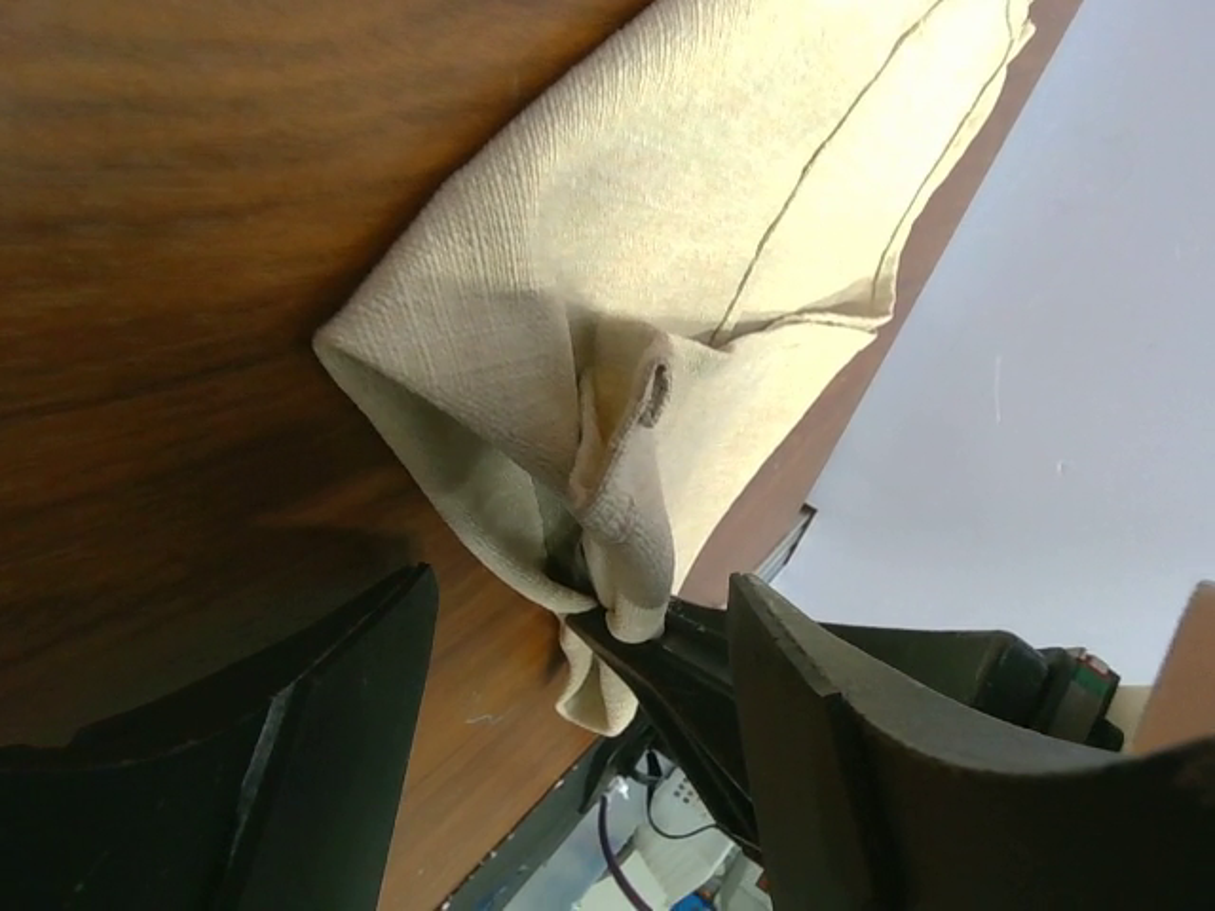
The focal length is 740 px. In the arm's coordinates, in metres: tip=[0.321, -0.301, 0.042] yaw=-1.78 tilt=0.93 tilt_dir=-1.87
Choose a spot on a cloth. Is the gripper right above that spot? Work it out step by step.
Cloth: at (614, 312)
Where the gripper would land: (481, 517)
Offset right in the image ≈ 0.044 m
Offset up in the image ≈ 0.027 m
Image right, in the arm's axes = (cos(yaw), sin(yaw)) = (cos(-1.78), sin(-1.78)) = (-0.208, -0.978)
Image up, in the arm's axes = (-sin(yaw), cos(yaw)) = (0.978, -0.208)
Move = offset right × image right + offset up × image up = 0.044 × (-0.208, -0.978) + 0.027 × (0.978, -0.208) = (0.017, -0.049) m
Target = tip + move = (0.321, -0.301) + (0.017, -0.049) = (0.338, -0.350) m
Distance to move = √(0.017² + (-0.049)²) = 0.052 m
Lined up (within 0.02 m)? 0.052 ≥ 0.02, so no
